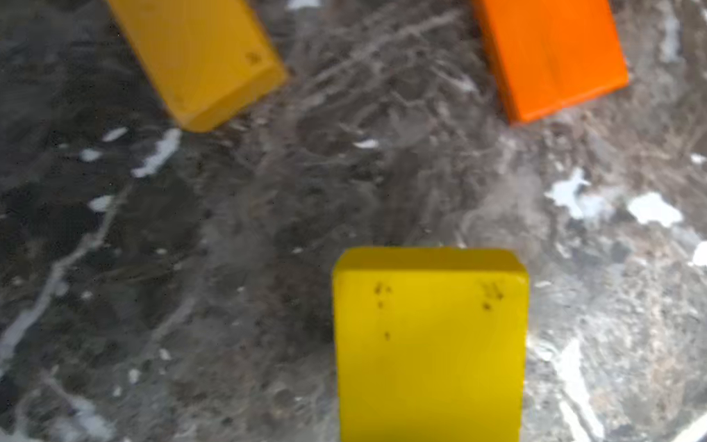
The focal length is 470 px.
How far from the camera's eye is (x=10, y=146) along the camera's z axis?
15.2cm

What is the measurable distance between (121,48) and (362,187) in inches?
3.03

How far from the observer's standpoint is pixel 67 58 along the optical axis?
0.147 m

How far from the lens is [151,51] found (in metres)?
0.127

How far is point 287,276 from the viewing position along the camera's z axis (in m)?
0.141

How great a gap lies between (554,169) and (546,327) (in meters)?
0.043

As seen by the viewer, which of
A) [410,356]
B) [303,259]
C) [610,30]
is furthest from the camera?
[303,259]

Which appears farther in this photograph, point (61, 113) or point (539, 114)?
point (61, 113)

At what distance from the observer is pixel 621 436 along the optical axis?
4.98 inches

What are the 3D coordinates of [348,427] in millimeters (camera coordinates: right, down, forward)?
(0, 31, 75)

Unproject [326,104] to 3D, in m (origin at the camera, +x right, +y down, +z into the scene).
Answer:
(-0.006, -0.030, 0.135)

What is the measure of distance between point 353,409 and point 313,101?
86 mm

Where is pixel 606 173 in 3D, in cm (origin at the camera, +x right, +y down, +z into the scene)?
(7.1, -1.3, 12.3)

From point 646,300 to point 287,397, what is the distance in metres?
0.109

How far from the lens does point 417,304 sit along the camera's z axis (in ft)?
0.227

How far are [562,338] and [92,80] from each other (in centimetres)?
15.2

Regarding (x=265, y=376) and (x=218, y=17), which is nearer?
(x=218, y=17)

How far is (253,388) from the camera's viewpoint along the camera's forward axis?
145mm

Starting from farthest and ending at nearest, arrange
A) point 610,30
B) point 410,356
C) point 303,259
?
point 303,259 → point 610,30 → point 410,356

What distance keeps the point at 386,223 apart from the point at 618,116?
7.1 cm

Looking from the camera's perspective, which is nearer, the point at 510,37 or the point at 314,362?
the point at 510,37

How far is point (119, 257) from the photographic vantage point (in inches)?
5.87

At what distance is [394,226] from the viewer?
0.441ft
